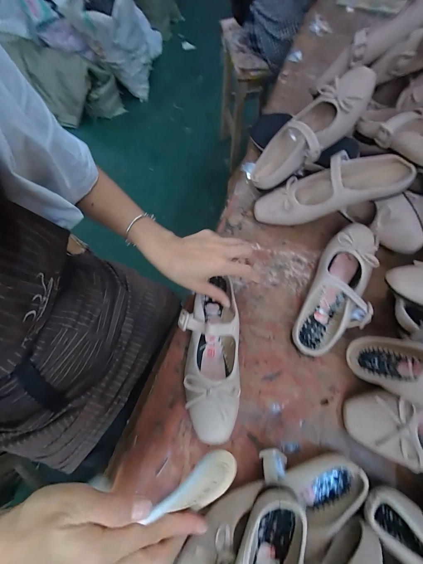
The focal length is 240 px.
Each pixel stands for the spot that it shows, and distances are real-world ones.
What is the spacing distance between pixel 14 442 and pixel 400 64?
0.84m

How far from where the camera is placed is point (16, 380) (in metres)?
0.32

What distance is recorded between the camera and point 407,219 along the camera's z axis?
384 millimetres

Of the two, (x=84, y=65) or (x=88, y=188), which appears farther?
(x=84, y=65)

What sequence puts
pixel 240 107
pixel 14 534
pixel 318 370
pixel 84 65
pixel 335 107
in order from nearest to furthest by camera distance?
pixel 14 534 → pixel 318 370 → pixel 335 107 → pixel 240 107 → pixel 84 65

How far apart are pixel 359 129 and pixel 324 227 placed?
0.579ft

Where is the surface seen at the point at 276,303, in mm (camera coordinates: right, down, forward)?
(110, 36, 406)

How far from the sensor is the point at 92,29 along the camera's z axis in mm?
1422

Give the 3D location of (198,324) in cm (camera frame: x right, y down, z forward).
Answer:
(-1.8, 6.0, 34.0)

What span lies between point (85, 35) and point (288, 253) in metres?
1.98

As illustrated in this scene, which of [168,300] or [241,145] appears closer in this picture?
[168,300]

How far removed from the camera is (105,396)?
394 millimetres

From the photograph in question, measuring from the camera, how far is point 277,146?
0.44 m

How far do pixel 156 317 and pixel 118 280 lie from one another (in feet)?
0.33

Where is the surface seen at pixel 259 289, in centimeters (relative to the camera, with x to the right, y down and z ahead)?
(8.3, 1.3, 41.4)

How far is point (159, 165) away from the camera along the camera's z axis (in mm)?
1585

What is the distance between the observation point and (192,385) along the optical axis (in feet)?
1.04

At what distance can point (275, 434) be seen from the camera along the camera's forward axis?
330 millimetres

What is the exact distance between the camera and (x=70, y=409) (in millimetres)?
386

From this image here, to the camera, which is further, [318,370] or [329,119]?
[329,119]

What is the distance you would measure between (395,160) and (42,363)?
59.5 cm

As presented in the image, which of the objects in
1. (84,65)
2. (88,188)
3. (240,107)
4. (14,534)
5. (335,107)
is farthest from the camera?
(84,65)

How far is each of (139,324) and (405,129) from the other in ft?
1.73
